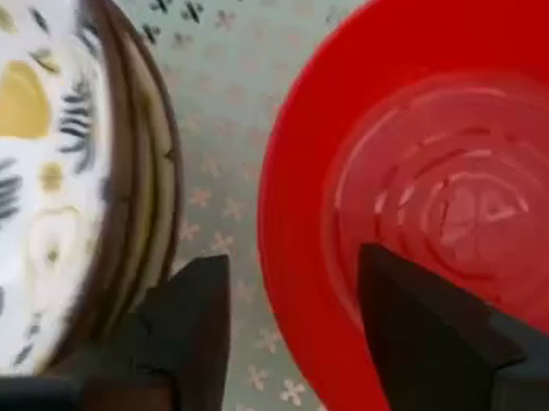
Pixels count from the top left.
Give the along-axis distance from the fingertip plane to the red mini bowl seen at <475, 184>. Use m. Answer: Close to 0.04 m.
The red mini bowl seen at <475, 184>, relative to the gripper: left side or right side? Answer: Should be right.
